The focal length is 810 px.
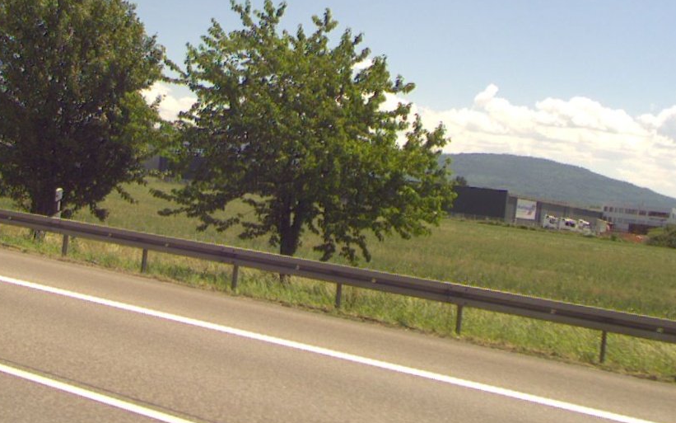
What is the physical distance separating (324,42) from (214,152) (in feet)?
13.6

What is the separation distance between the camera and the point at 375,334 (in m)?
11.6

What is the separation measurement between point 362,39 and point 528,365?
34.7 ft

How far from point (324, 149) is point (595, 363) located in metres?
8.50

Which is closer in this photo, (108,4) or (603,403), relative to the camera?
(603,403)

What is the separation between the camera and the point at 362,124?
1946cm

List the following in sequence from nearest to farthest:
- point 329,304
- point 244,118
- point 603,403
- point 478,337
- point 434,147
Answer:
point 603,403 < point 478,337 < point 329,304 < point 434,147 < point 244,118

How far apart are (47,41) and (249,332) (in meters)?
14.3

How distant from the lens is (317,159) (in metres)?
18.9

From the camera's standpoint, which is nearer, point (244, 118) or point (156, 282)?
point (156, 282)

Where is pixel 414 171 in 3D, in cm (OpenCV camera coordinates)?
(168, -88, 1921)

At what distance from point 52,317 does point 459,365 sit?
4742 millimetres

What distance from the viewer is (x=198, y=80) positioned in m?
20.7

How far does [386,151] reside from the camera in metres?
18.5

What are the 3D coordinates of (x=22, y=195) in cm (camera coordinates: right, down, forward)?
(-874, -44, 2154)

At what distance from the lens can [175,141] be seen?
66.7 feet

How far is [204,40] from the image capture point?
1981 centimetres

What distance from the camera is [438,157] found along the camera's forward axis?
60.8 feet

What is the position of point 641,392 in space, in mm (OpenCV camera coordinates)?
(3405, 1990, 10027)

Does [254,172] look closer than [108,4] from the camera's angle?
Yes

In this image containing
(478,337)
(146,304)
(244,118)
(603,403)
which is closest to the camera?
(603,403)

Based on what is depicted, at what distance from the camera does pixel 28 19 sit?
69.0 feet

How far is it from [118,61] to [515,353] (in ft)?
44.2
